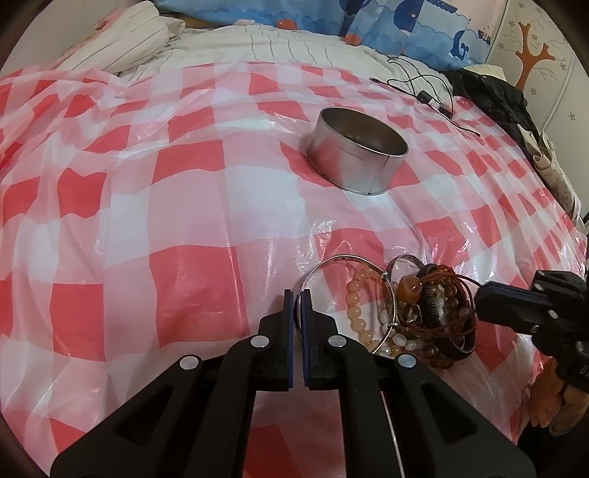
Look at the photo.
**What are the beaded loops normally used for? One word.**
Jewelry

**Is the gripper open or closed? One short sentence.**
The gripper is almost fully closed.

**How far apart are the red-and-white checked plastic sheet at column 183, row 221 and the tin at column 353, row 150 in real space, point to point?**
14.3 cm

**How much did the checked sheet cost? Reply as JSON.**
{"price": null, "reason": "The photo can't show what it cost."}

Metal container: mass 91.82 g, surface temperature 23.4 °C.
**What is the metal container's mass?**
91.82 g

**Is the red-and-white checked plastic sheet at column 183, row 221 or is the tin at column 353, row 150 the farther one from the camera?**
The tin

